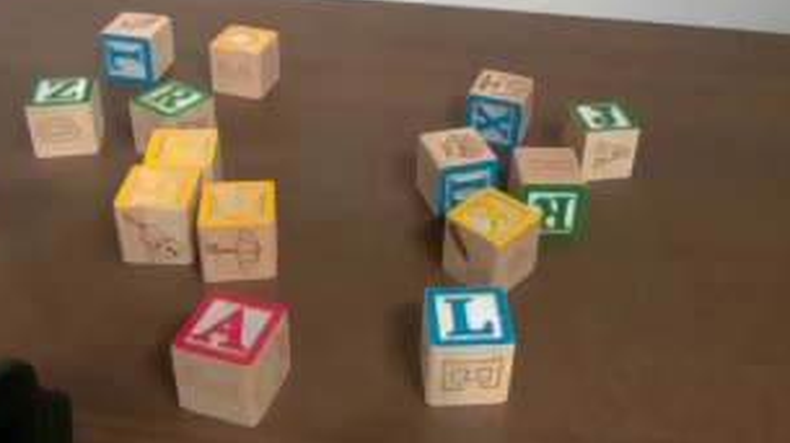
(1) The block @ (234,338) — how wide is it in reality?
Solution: Roughly 1.6 inches.
